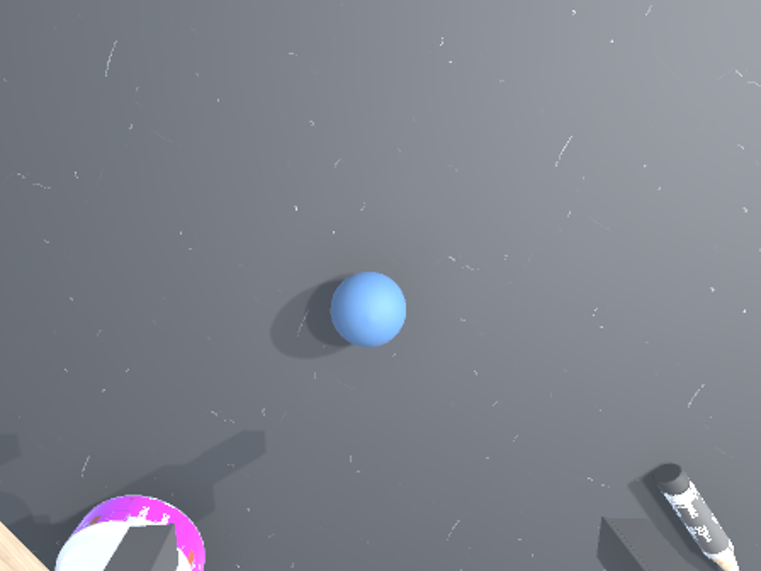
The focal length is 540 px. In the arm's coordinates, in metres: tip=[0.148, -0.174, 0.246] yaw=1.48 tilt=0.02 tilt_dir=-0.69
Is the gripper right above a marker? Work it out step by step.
Marker: pixel (697, 517)
Spot straight below the gripper: (366, 340)
Error right in the picture ≈ 0.203 m
Error up in the picture ≈ -0.123 m
Picture right, in the arm's axes = (cos(yaw), sin(yaw)) = (cos(1.48), sin(1.48)) = (0.091, 0.996)
Picture up, in the arm's axes = (-sin(yaw), cos(yaw)) = (-0.996, 0.091)
Move = error right * picture right + error up * picture up = 0.203 * (0.091, 0.996) + (-0.123) * (-0.996, 0.091) = (0.141, 0.191) m
New position = tip + move = (0.148, -0.174) + (0.141, 0.191) = (0.289, 0.017) m
Distance to move = sqrt(0.141^2 + 0.191^2) = 0.237 m
Lined up (within 0.02 m)? 0.237 >= 0.02, so no
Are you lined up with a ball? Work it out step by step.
Ball: pixel (367, 310)
Spot straight below the gripper: (366, 340)
Error right in the picture ≈ 0.000 m
Error up in the picture ≈ 0.017 m
Picture right, in the arm's axes = (cos(yaw), sin(yaw)) = (cos(1.48), sin(1.48)) = (0.091, 0.996)
Picture up, in the arm's axes = (-sin(yaw), cos(yaw)) = (-0.996, 0.091)
Move = error right * picture right + error up * picture up = 0.000 * (0.091, 0.996) + 0.017 * (-0.996, 0.091) = (-0.017, 0.002) m
New position = tip + move = (0.148, -0.174) + (-0.017, 0.002) = (0.131, -0.172) m
Distance to move = sqrt((-0.017)^2 + 0.002^2) = 0.017 m
Lined up (within 0.02 m)? 0.017 < 0.02, so yes
